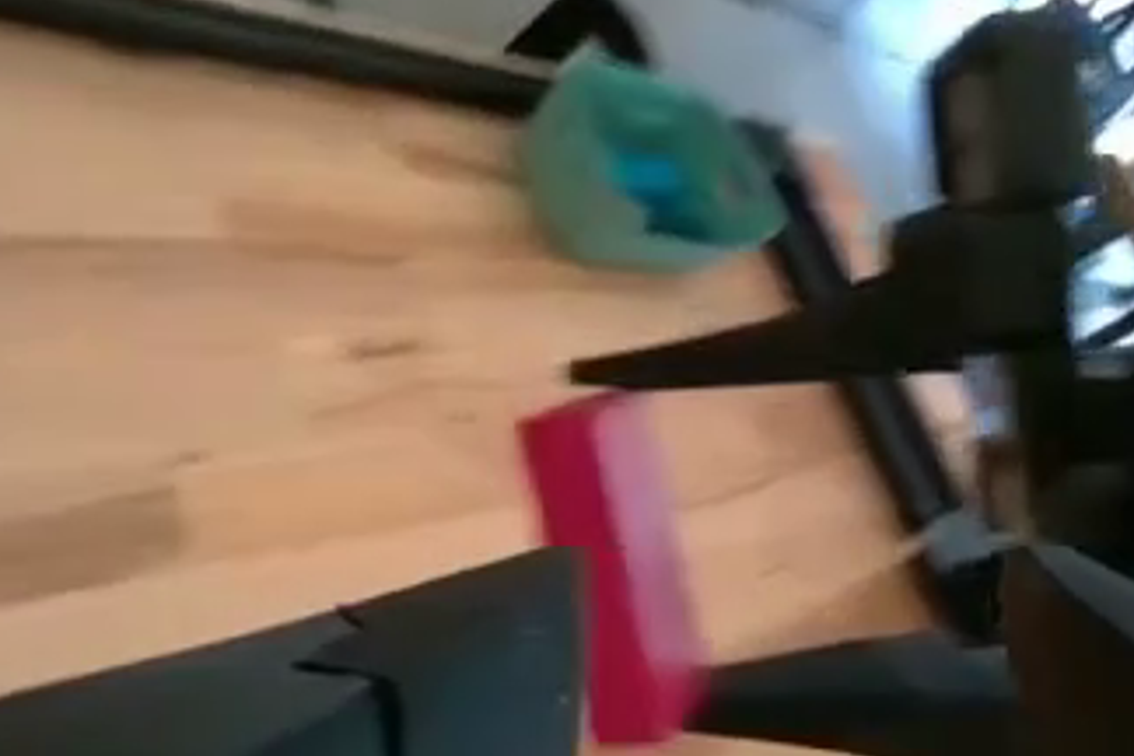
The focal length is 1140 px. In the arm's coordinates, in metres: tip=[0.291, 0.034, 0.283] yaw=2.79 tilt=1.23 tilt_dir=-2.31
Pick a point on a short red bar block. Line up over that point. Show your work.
Short red bar block: at (593, 446)
Spot straight below the gripper: below the picture
Error right in the picture ≈ 0.031 m
Error up in the picture ≈ 0.075 m
Picture right, in the arm's axes = (cos(yaw), sin(yaw)) = (cos(2.79), sin(2.79)) = (-0.939, 0.344)
Picture up, in the arm's axes = (-sin(yaw), cos(yaw)) = (-0.344, -0.939)
Move = error right × picture right + error up × picture up = 0.031 × (-0.939, 0.344) + 0.075 × (-0.344, -0.939) = (-0.055, -0.060) m
New position = tip + move = (0.291, 0.034) + (-0.055, -0.060) = (0.236, -0.026) m
Length of the move = √((-0.055)² + (-0.060)²) = 0.081 m
Lined up already (within 0.02 m)? 0.081 ≥ 0.02, so no
